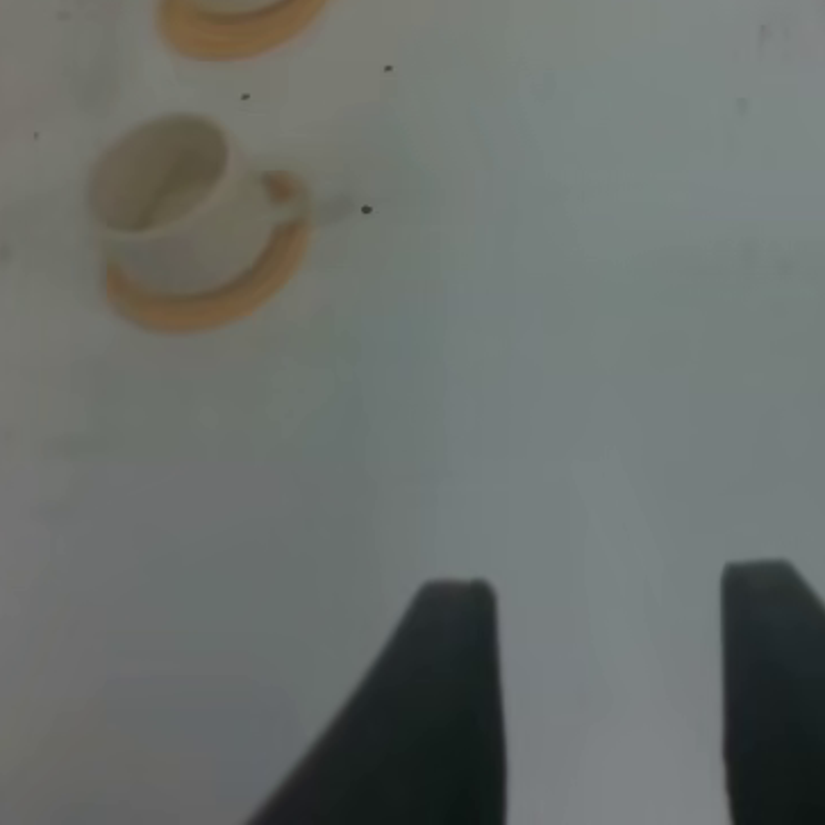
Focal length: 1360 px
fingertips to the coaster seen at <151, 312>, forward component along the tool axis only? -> 11.7 inches.
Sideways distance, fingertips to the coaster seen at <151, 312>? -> Left: 4.9 inches.
